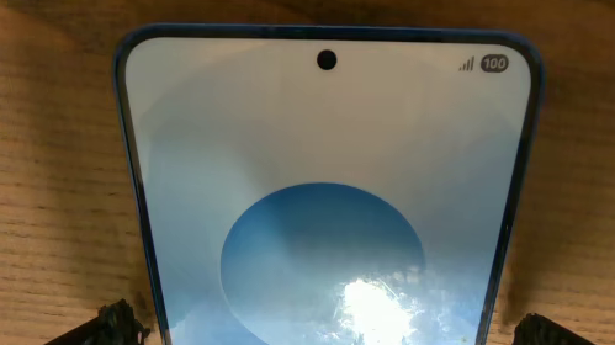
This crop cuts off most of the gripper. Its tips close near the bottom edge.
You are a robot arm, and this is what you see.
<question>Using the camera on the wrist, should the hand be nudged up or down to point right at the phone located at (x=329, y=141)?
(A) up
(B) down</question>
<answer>A</answer>
